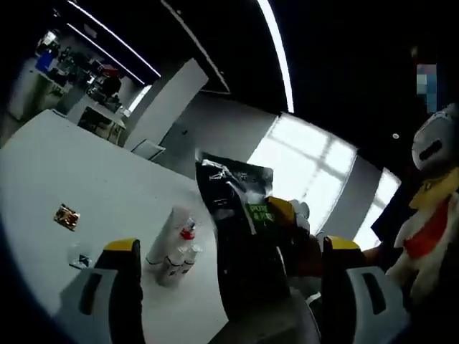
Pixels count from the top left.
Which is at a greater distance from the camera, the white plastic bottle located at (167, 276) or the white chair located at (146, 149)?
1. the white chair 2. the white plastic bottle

1

